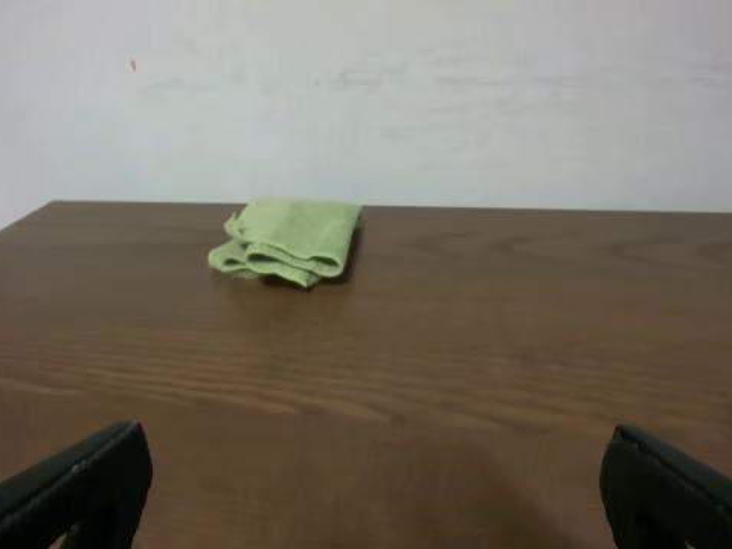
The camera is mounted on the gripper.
Is it a move to the right to line the TCP up with the green cloth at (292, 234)? Reply YES or NO.
NO

How much does the wrist need to advance for the fingertips to be even with the green cloth? [cm]
About 38.0 cm

